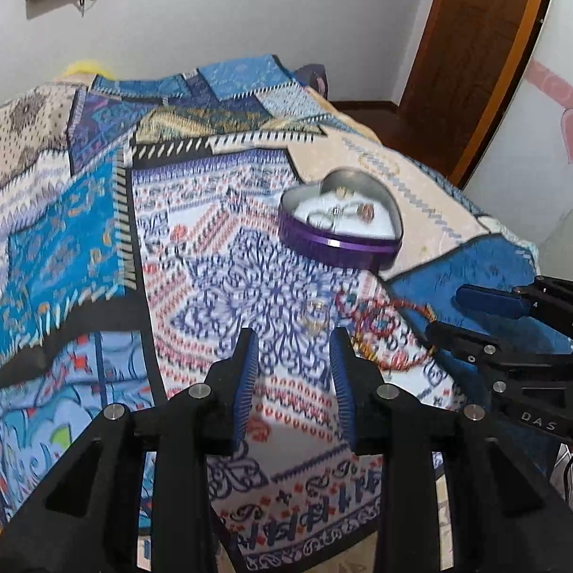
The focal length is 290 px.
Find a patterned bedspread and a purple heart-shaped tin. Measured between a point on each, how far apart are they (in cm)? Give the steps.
Patterned bedspread: pixel (130, 248), depth ≈ 20.4 cm
Purple heart-shaped tin: pixel (374, 254), depth ≈ 20.8 cm
Difference across the image ≈ 18.9 cm
Depth difference = 20.8 - 20.4 = 0.4 cm
Straight-line distance = √(difference across the image² + depth difference²) = √(18.9² + 0.4²) = 18.9 cm
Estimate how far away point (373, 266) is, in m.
0.216
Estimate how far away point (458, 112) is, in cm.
147.0
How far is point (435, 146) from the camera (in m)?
1.744
